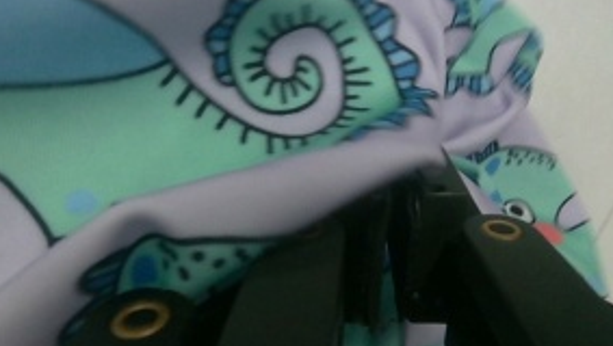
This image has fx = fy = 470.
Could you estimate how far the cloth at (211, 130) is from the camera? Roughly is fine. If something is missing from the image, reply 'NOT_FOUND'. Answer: 4 in
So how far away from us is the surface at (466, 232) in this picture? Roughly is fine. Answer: 3 in
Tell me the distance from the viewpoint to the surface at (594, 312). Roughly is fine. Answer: 2 in
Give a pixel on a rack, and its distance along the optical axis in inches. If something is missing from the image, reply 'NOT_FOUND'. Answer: NOT_FOUND
